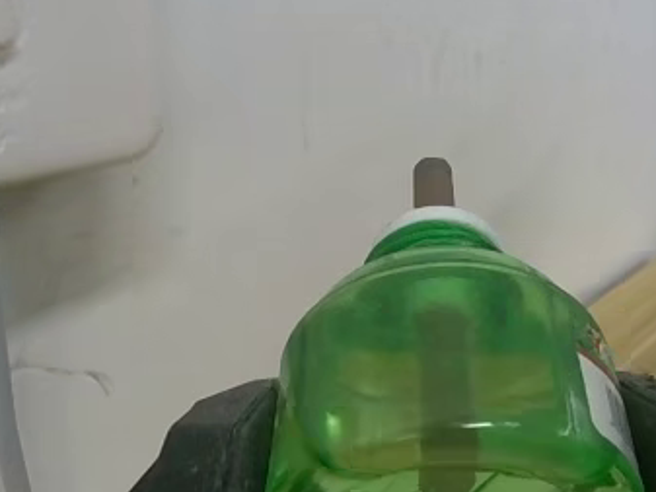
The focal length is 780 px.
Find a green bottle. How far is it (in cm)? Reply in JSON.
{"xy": [450, 454], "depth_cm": 7.6}
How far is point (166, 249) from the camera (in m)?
0.239
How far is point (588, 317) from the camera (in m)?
0.097
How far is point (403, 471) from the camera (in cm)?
7.8
